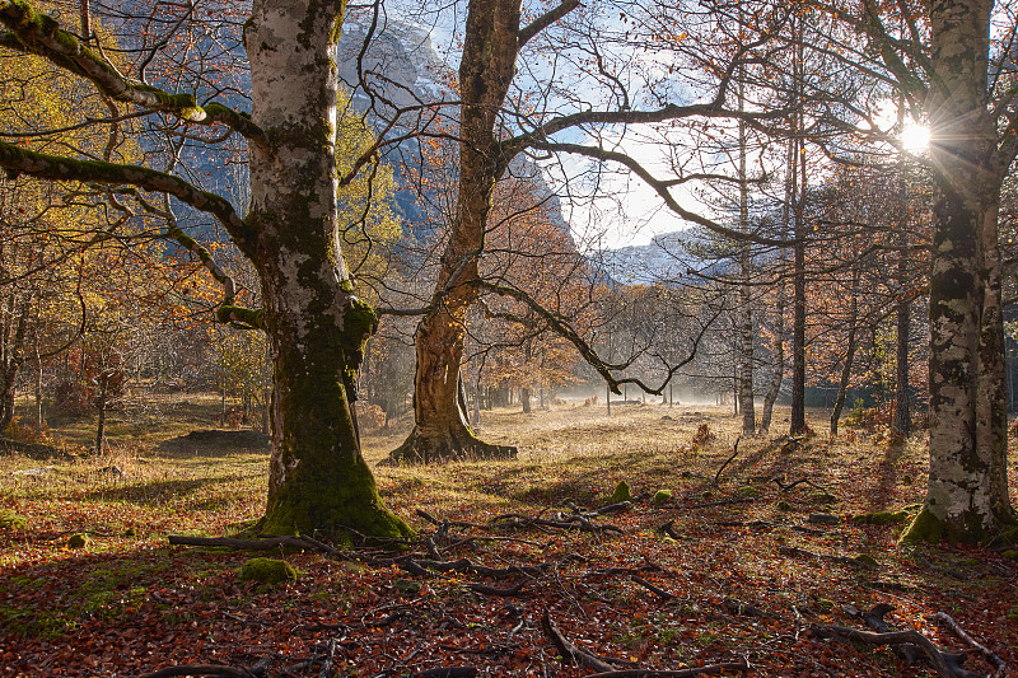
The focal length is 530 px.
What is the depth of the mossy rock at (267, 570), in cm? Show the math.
Opposite edges: (241, 568), (296, 573)
True size: about 36.9 cm
Apparent size = sqrt((296 - 241)^2 + (573 - 568)^2) = 55 px
Depth = focal length * true size / apparent size = 530 * 36.9 / 55 = 355.6 cm
